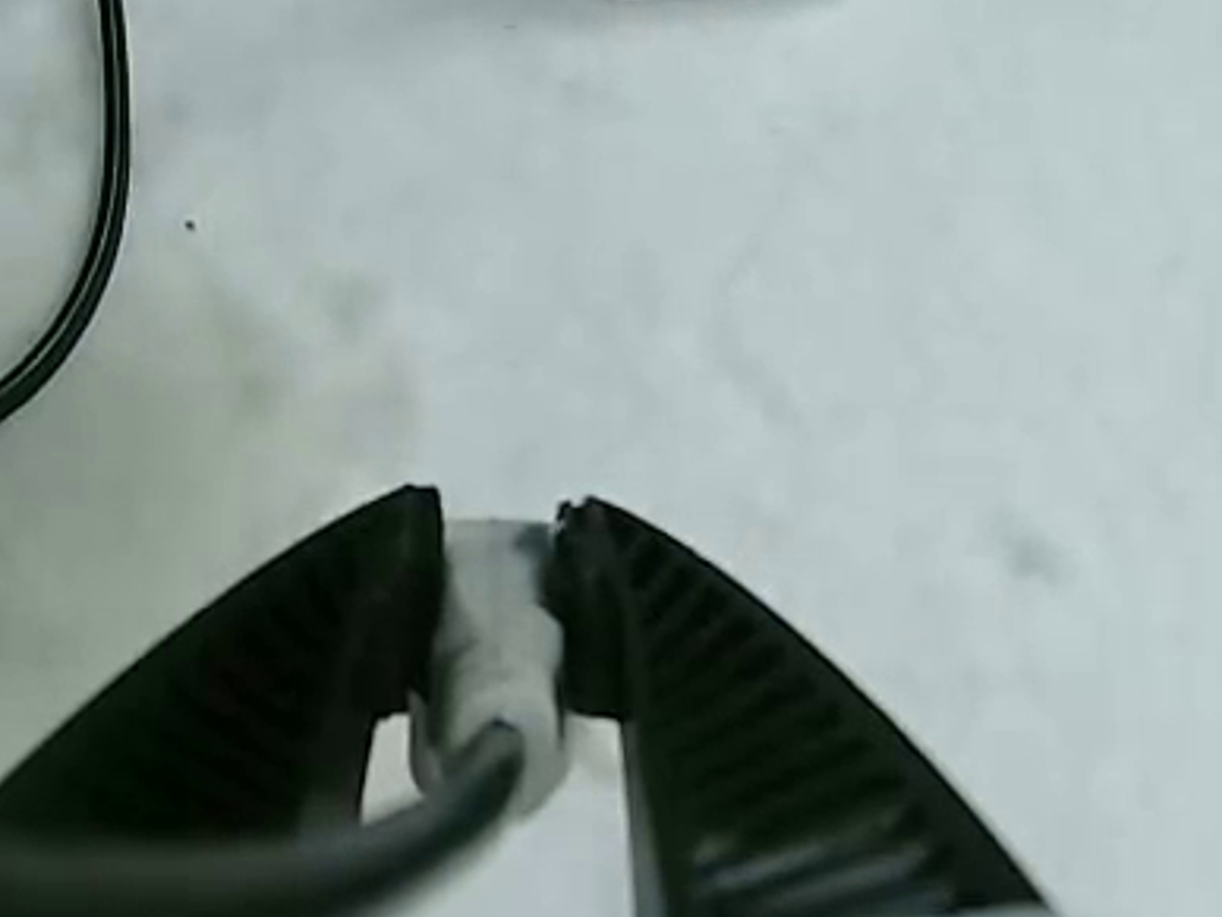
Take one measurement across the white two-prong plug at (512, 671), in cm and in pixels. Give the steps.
Actual span ~ 1.1 cm
Edges: (433, 671), (562, 671)
Span in the image = 562 - 433 = 129 px
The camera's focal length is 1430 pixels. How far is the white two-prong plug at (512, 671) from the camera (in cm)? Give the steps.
Depth = focal length * actual span / span in the image = 1430 * 1.1 / 129 = 12.2 cm
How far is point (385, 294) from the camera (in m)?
0.23
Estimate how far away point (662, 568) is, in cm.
12.4
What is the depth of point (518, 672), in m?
0.12
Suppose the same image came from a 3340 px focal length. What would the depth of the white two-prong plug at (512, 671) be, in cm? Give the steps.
Depth = focal length * actual span / span in the image = 3340 * 1.1 / 129 = 28.5 cm
